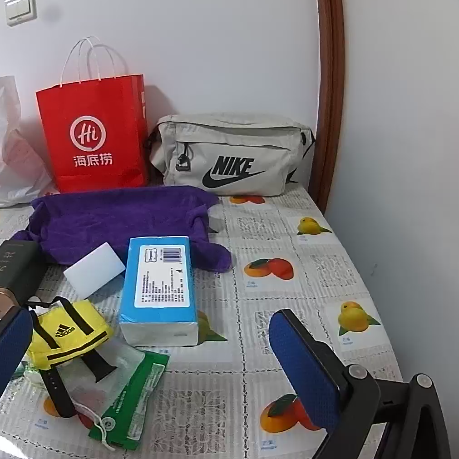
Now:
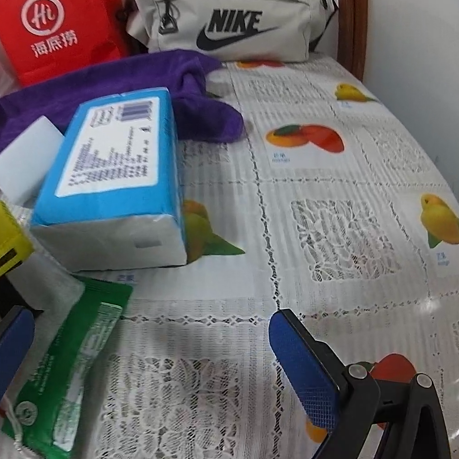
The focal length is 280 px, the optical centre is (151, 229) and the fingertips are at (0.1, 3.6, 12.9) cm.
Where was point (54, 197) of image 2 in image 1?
[133, 307]
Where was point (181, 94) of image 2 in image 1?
[194, 238]
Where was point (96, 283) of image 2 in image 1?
[150, 353]
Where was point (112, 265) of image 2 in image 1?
[156, 344]
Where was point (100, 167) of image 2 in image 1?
[157, 293]
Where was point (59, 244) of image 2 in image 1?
[133, 331]
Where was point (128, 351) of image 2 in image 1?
[168, 387]
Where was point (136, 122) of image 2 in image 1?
[173, 264]
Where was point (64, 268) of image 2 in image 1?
[129, 343]
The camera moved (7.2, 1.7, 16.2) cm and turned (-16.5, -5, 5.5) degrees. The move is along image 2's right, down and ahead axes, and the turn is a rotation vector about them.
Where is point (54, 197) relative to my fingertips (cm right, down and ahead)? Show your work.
Match in image 1: (133, 307)
Lens distortion: small
Without the rotation = (133, 307) rotated by (16.5, 5, -5.5) degrees = (161, 225)
Disparity in x = 161 − 54 = 107 px
Pixels from centre = 161 − 151 = 10 px
Depth = (focal length × move right − pixels from centre × move ahead) ÷ disparity = (280 × 7.2 − 10 × 16.2) ÷ 107 = (2016 − 162) ÷ 107 = 1854 ÷ 107 = 17.3 cm
Right of the camera ≈ -6.3 cm
Down from the camera ≈ -2.1 cm
Offset = (right, down, depth) − fingertips = (-6.3, -2.1, 17.3) − (0.1, 3.6, 12.9) = (-6.4, -5.7, 4.4) cm
Would the fingertips close on that exact spot? no
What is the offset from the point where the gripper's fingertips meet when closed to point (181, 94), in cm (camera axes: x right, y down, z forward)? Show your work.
Match in image 1: (194, 238)
Lens distortion: too large to triangulate
Depth by eye ≈ 25.4 cm
Right of the camera ≈ 3.0 cm
Down from the camera ≈ -13.4 cm
Offset = (right, down, depth) − fingertips = (3.0, -13.4, 25.4) − (0.1, 3.6, 12.9) = (2.9, -17.0, 12.5) cm
Would the fingertips close on that exact spot? no
